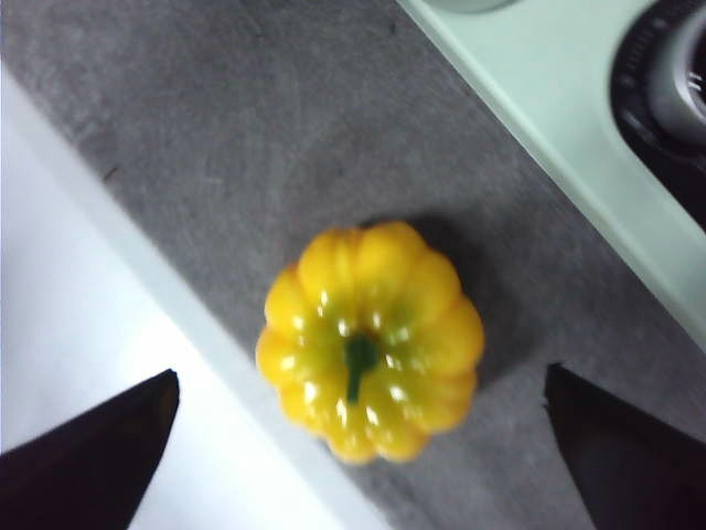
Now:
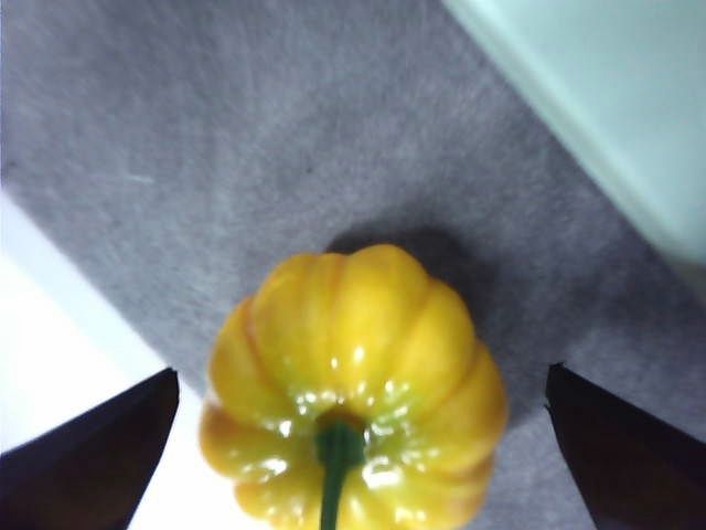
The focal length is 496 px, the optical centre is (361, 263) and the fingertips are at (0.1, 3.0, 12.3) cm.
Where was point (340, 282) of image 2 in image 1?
[362, 243]
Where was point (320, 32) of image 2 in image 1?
[350, 71]
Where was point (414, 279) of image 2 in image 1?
[415, 243]
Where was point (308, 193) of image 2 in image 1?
[338, 190]
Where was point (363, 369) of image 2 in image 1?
[378, 302]
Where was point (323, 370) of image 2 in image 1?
[350, 302]
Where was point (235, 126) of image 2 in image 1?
[286, 140]
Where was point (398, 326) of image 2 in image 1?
[403, 272]
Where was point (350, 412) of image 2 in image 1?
[368, 330]
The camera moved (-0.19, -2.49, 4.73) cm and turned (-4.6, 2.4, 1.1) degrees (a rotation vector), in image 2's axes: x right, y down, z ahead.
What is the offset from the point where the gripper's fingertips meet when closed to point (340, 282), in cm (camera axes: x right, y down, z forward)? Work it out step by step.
Match in image 1: (362, 243)
Lens distortion: small
Corrected for the turn = (362, 243) rotated by (4.6, -2.4, -1.1) degrees = (340, 203)
Shift in y = 203 - 282 = -79 px
Pixels from centre = 203 - 263 = -60 px
Depth = (focal length * move down - pixels from centre * move ahead) / shift = (496 * (-2.49) - (-60) * 4.73) / (-79) = (-1235.04 - (-283.8)) / (-79) = -951.24 / (-79) = 12.0 cm
Right of the camera = (x - centre x) * depth / focal length = (340 - 361) * 12.0 / 496 = -0.5 cm
Down from the camera = (y - centre y) * depth / focal length = (282 - 263) * 12.0 / 496 = 0.5 cm
Offset = (right, down, depth) - fingertips = (-0.5, 0.5, 12.0) - (0.1, 3.0, 12.3) = (-0.6, -2.5, -0.3) cm
Between the fingers? no
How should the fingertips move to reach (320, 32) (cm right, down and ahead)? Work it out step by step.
Match in image 1: (350, 71)
Lens distortion: small
Corrected for the turn = (350, 71) rotated by (4.6, -2.4, -1.1) degrees = (324, 24)
Shift in y = 24 - 32 = -8 px, too small to triangulate
Estimated depth ~ 14.7 cm
Right of the camera = (x - centre x) * depth / focal length = (320 - 361) * 14.7 / 496 = -1.2 cm
Down from the camera = (y - centre y) * depth / focal length = (32 - 263) * 14.7 / 496 = -6.8 cm
Offset = (right, down, depth) - fingertips = (-1.2, -6.8, 14.7) - (0.1, 3.0, 12.3) = (-1.3, -9.8, 2.4) cm
Between the fingers? no
